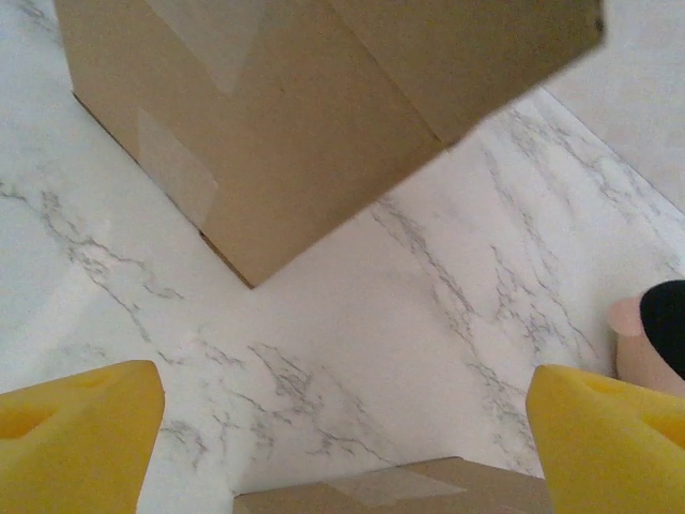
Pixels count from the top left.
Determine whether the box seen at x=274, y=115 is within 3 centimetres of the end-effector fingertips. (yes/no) No.
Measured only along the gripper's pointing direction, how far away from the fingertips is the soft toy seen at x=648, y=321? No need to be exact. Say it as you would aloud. Sixteen centimetres.
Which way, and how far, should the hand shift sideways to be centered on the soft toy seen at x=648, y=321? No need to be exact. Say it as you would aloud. Right by twenty-one centimetres.
